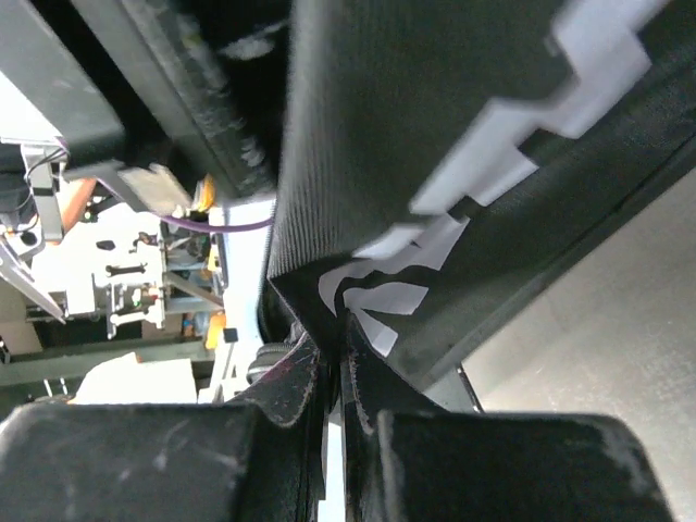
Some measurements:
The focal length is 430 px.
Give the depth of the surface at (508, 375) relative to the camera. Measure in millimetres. 208 millimetres
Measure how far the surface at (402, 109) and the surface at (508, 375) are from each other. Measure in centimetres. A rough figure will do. 17 centimetres
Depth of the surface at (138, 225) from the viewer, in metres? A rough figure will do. 2.93 metres
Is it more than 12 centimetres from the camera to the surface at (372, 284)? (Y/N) Y
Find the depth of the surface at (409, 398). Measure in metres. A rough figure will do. 0.08 metres
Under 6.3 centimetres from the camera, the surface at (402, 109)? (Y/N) N
